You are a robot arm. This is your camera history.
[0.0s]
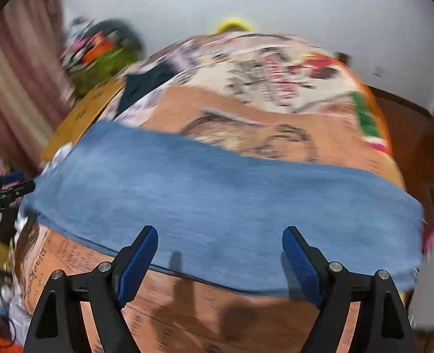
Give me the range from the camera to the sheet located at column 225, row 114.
~346 mm
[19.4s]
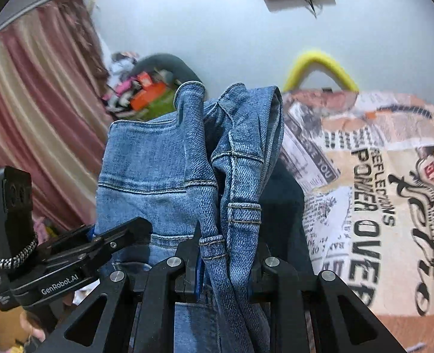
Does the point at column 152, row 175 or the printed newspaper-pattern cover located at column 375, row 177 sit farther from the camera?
The printed newspaper-pattern cover located at column 375, row 177
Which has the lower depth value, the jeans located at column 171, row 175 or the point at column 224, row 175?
The point at column 224, row 175
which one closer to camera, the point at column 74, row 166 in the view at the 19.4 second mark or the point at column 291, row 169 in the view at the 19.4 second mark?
The point at column 291, row 169 in the view at the 19.4 second mark
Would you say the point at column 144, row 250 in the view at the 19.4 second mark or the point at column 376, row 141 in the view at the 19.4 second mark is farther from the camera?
The point at column 376, row 141 in the view at the 19.4 second mark
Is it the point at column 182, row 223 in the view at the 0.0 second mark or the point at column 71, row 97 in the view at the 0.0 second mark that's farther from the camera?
The point at column 71, row 97 in the view at the 0.0 second mark
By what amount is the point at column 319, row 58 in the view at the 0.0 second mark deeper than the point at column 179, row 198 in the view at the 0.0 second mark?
~210 mm
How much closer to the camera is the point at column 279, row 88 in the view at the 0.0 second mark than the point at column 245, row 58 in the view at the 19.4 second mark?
650 mm
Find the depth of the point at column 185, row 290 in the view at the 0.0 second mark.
~135 mm
